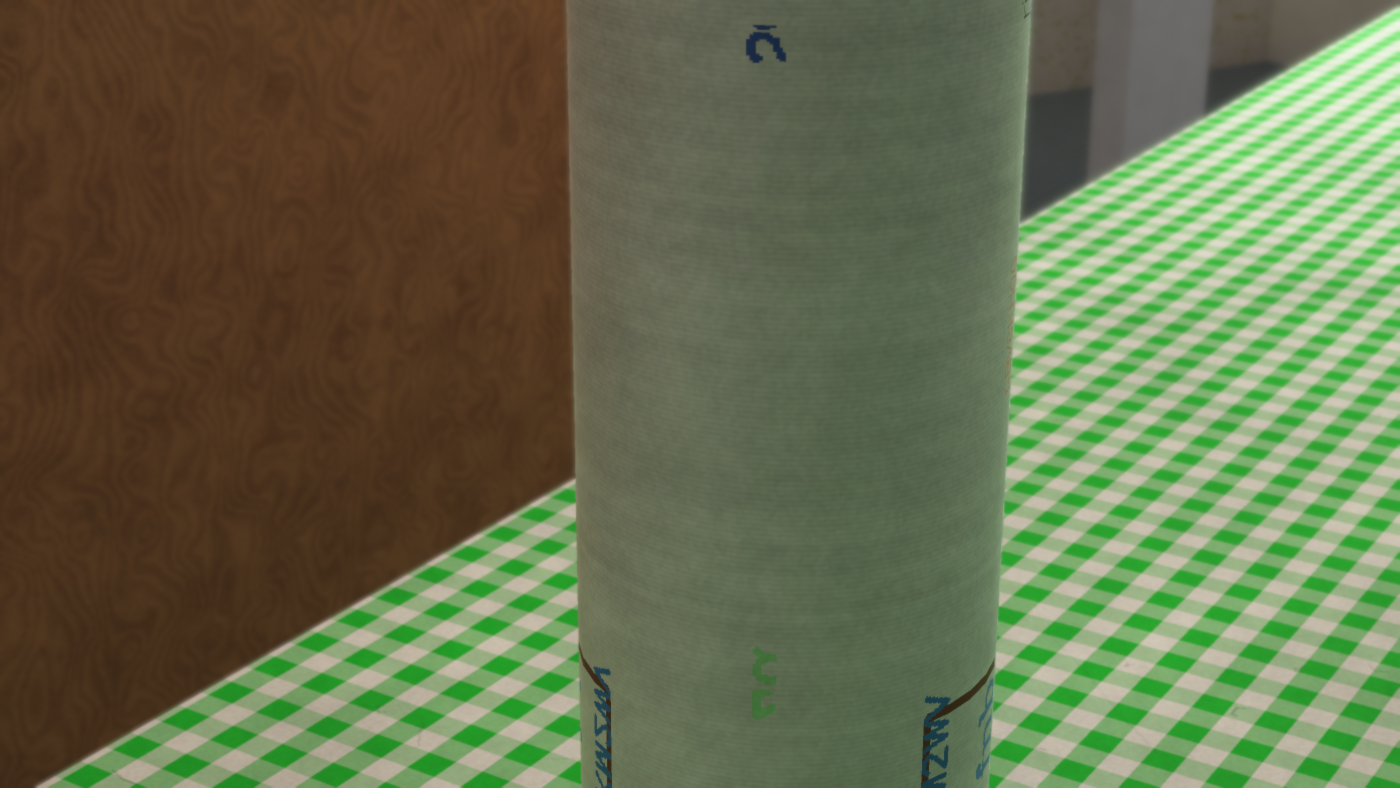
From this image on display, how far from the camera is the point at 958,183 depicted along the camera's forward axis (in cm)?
24.9

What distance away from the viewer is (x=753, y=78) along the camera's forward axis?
9.43 inches

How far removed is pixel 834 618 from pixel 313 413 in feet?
1.50

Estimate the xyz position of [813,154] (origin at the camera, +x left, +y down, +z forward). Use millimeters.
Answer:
(-12, -25, 242)

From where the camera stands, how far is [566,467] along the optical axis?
823 millimetres

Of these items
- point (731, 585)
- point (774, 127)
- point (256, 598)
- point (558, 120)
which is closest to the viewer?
point (774, 127)

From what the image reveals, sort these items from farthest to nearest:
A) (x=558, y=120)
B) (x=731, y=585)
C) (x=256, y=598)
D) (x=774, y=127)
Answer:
(x=558, y=120)
(x=256, y=598)
(x=731, y=585)
(x=774, y=127)

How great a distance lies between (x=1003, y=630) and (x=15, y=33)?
1.067 feet

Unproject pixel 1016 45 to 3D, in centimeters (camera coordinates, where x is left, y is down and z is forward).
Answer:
(-3.5, -3.8, 25.2)

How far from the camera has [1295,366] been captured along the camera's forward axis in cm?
48.1

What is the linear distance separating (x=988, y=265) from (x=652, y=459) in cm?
4.4

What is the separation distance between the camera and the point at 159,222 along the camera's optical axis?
62.7 centimetres

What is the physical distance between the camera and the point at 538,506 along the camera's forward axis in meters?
0.41

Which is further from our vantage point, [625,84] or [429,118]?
[429,118]

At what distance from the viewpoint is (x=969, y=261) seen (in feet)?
0.83

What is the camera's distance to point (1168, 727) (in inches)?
13.39

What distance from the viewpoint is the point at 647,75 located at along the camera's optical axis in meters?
0.24

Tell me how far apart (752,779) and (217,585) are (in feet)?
1.42

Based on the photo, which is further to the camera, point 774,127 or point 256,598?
point 256,598

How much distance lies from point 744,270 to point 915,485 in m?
0.03

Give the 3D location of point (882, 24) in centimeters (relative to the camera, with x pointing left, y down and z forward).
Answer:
(-1.9, -3.8, 23.8)

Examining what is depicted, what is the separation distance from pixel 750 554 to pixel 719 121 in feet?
0.17
